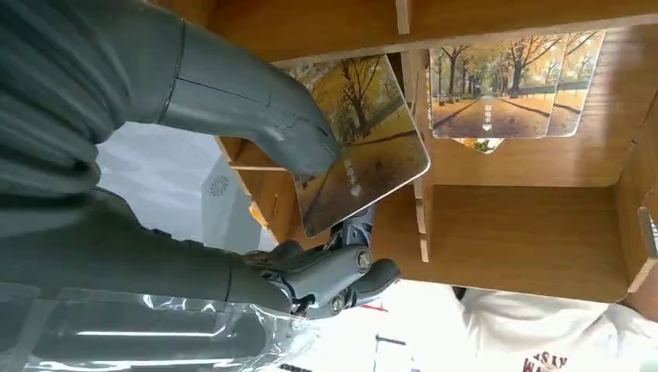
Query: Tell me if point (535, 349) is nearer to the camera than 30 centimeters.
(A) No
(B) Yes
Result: A
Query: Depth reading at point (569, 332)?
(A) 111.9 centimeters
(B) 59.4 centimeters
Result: B
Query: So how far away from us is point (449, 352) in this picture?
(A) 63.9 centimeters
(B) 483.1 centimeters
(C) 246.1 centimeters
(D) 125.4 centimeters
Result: A
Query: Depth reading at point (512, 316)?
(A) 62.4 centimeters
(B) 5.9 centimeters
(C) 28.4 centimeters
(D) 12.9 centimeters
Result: A
